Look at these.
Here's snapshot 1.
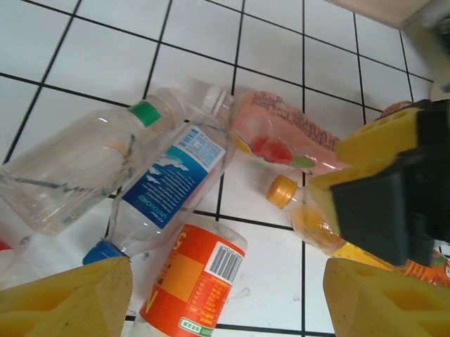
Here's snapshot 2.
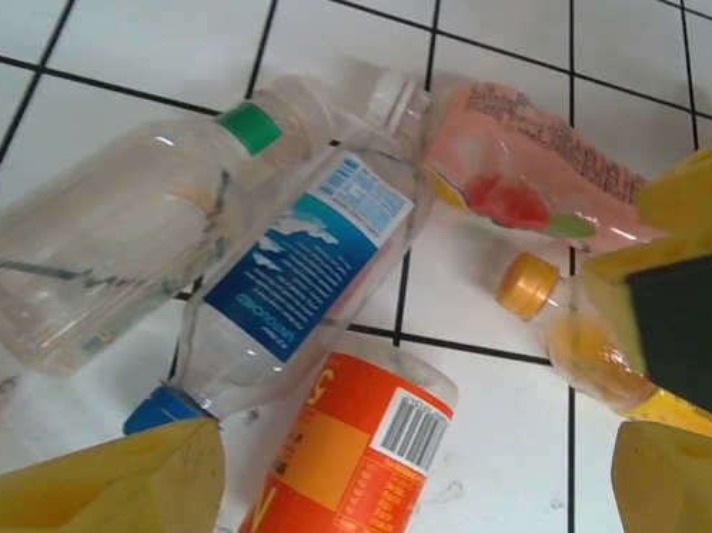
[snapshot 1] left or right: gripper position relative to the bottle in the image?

right

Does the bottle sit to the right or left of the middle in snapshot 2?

left

